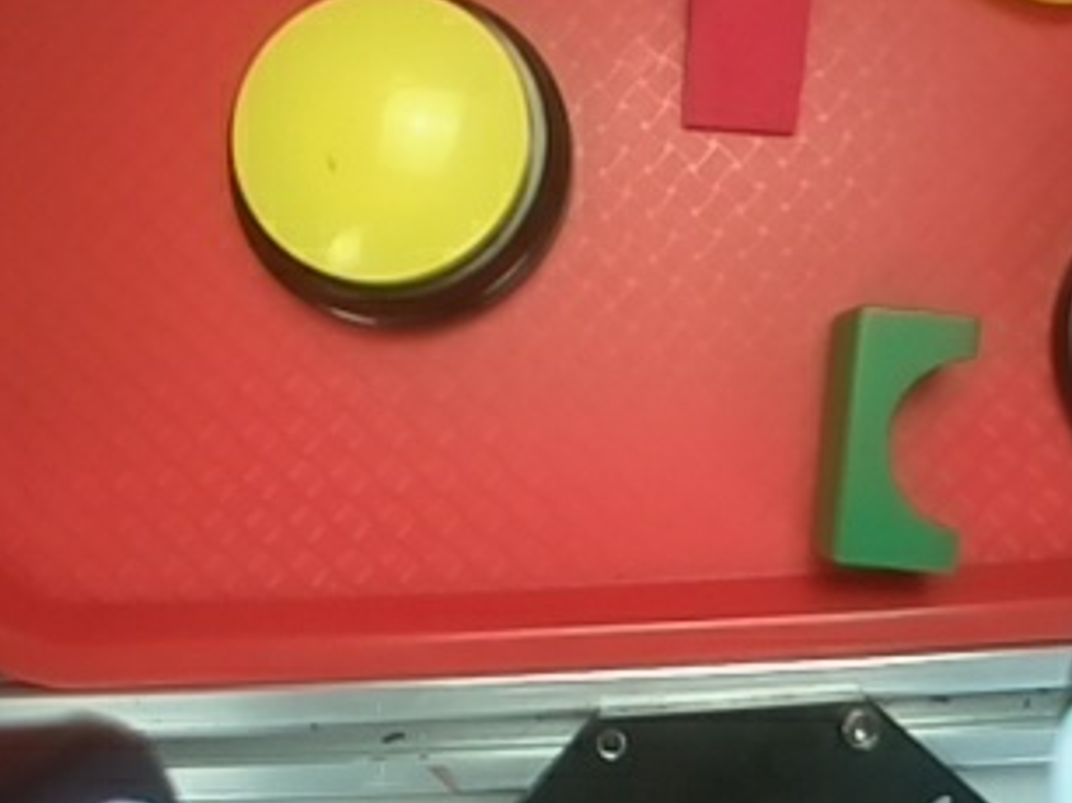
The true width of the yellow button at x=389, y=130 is 69 mm.
